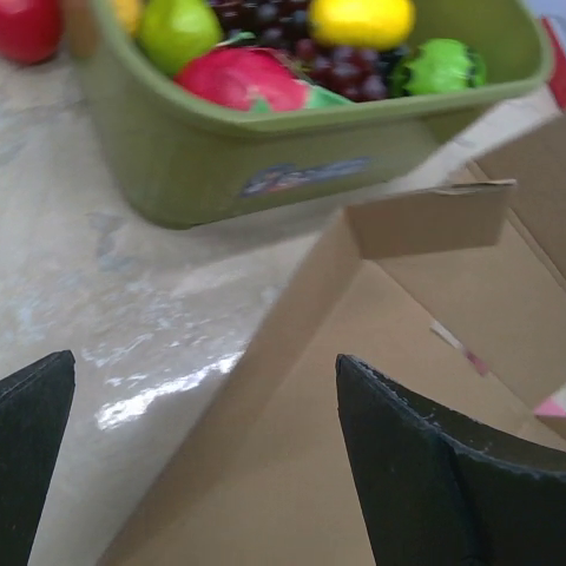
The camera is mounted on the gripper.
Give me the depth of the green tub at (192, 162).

Roughly 0.303 m

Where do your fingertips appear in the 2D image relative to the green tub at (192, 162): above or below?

Below

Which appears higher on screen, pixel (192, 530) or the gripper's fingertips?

The gripper's fingertips

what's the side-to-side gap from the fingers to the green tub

Left: 0.014 m

